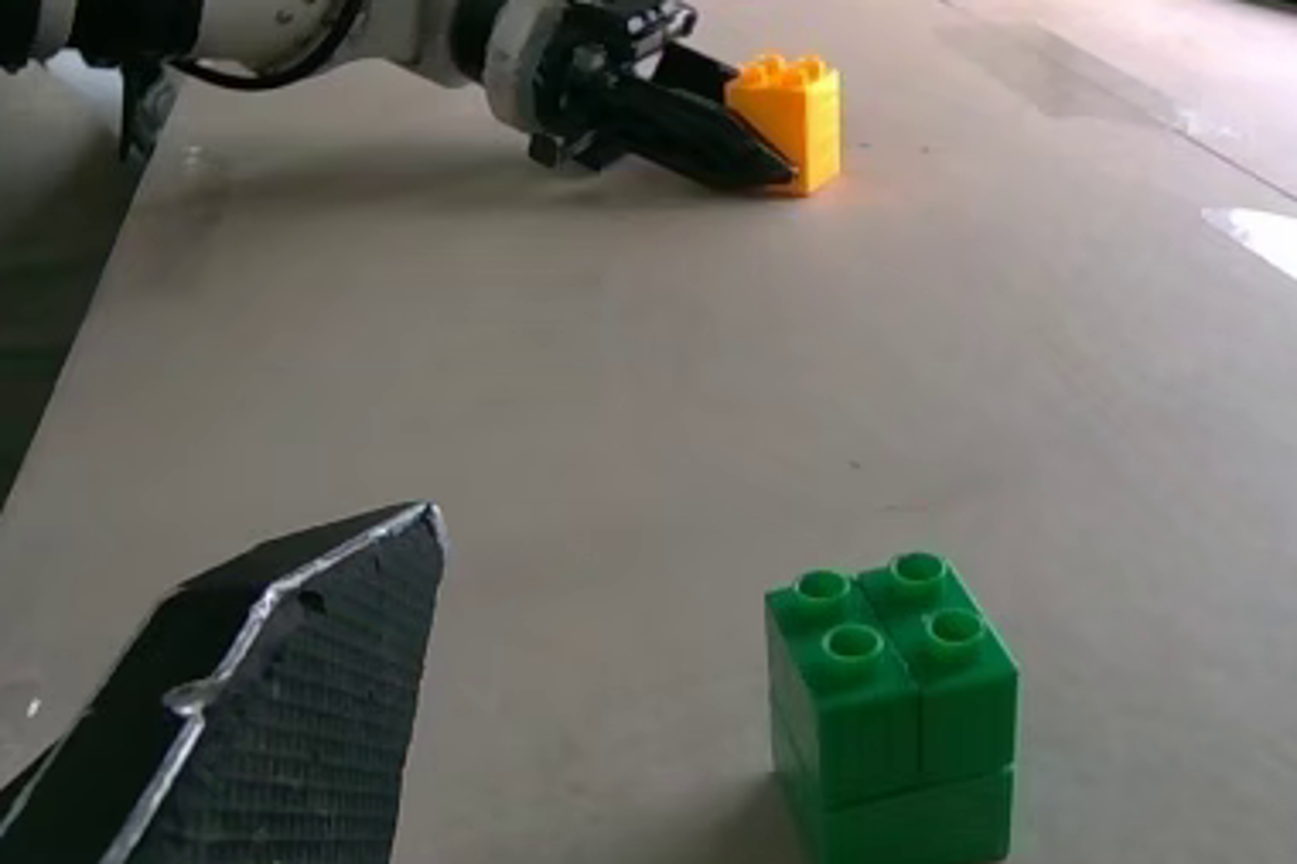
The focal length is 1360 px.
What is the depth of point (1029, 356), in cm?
36.1
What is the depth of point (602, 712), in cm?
24.9
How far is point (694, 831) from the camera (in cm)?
22.3
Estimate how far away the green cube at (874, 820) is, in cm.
21.8
